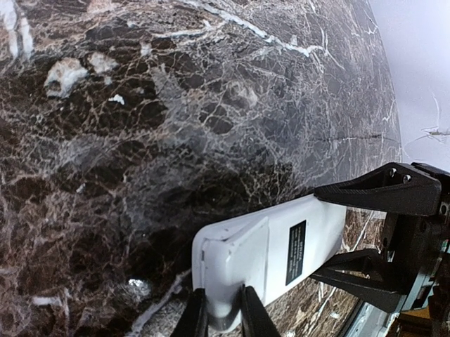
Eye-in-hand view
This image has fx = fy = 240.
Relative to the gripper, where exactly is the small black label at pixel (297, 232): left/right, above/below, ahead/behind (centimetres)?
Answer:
Right by 4.0 centimeters, up by 0.5 centimeters and forward by 3.7 centimeters.
